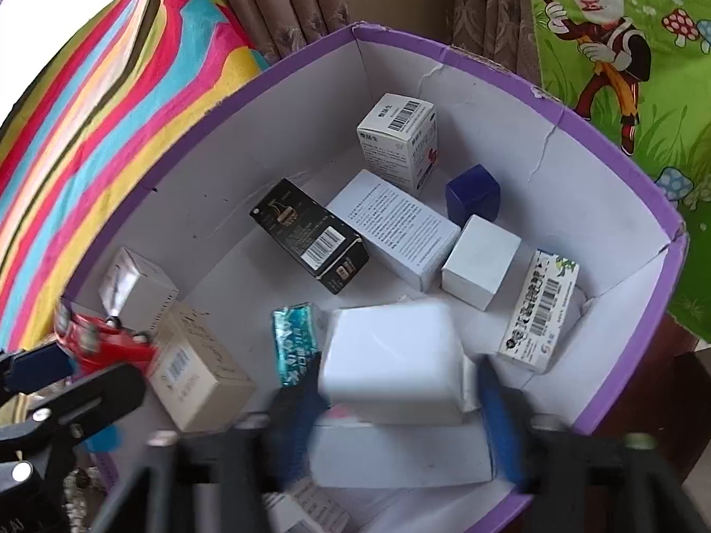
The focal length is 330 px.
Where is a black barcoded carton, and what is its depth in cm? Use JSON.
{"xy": [313, 236], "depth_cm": 20.2}
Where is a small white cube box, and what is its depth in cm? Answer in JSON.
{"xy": [481, 263], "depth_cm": 18.0}
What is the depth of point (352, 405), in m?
0.100
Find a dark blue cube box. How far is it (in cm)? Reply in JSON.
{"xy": [474, 194], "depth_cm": 19.2}
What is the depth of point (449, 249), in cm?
20.0
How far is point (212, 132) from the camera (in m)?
0.167
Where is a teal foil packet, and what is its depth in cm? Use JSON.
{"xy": [294, 342], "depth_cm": 19.2}
